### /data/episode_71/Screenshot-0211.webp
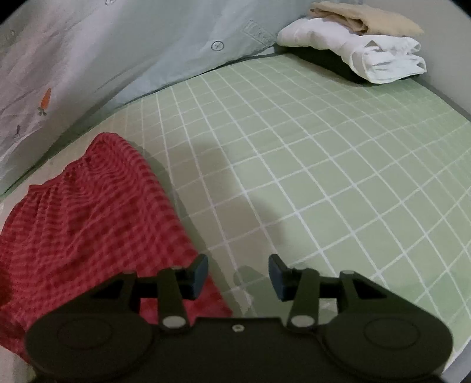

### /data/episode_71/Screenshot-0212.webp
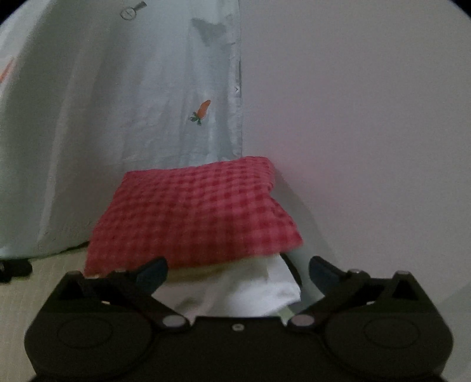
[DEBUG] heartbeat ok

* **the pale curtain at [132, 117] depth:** 0.327 m.
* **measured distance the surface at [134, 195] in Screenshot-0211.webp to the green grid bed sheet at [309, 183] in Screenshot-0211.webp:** 0.201 m.
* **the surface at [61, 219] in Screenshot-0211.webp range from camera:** 0.236 m.
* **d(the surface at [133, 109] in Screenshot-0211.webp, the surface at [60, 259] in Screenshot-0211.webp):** 0.369 m.
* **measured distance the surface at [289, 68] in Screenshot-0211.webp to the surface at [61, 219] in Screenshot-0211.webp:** 0.520 m.
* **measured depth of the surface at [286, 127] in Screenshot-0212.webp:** 0.296 m.
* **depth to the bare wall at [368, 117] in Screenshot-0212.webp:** 0.172 m.
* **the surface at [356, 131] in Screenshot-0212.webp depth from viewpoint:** 0.191 m.
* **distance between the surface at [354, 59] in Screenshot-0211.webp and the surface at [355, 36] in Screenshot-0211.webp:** 0.053 m.
